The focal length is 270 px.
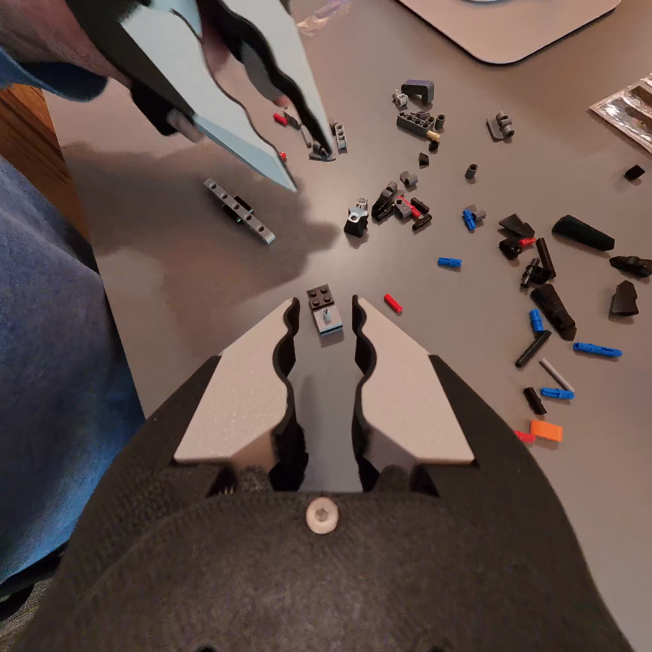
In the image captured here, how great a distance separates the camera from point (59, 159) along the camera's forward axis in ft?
1.991

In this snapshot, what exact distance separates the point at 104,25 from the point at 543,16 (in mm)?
383

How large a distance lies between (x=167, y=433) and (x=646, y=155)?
0.361m

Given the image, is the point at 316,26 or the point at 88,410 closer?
the point at 88,410

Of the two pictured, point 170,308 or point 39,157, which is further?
point 39,157

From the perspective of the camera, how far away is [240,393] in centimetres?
7.9

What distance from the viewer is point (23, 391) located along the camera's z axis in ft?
0.496

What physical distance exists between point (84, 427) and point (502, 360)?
0.284 meters

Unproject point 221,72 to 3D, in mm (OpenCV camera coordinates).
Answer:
(-111, -270, 291)

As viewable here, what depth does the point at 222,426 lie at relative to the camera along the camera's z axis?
69mm

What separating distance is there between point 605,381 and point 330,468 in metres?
0.176

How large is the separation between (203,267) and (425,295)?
0.565 ft

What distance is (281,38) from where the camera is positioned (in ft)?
0.490

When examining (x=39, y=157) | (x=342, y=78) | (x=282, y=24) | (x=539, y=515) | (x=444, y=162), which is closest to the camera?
(x=539, y=515)

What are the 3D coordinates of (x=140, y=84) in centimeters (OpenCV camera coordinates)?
(-9.3, -12.1, 13.7)

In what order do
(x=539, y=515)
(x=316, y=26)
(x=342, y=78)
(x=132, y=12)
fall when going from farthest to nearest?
(x=316, y=26) → (x=342, y=78) → (x=132, y=12) → (x=539, y=515)

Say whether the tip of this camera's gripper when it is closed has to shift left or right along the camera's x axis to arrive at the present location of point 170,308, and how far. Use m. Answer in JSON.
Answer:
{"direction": "left", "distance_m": 0.119}

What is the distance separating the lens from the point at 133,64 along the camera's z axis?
13.1 cm

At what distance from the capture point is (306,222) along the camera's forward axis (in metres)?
0.223

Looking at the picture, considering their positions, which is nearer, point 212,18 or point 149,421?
point 149,421

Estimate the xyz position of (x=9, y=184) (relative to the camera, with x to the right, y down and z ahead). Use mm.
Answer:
(-225, -101, 195)

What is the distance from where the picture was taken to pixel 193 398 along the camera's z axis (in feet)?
0.252

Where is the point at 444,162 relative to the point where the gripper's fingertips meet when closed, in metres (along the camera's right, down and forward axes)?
(0.099, -0.122, 0.077)

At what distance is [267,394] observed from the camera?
7.8 centimetres

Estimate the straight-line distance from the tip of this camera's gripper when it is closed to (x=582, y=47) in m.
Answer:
0.357

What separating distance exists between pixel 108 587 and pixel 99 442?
212mm

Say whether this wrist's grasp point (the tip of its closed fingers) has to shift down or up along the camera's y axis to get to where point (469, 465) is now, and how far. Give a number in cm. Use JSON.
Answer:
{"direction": "down", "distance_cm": 4.7}
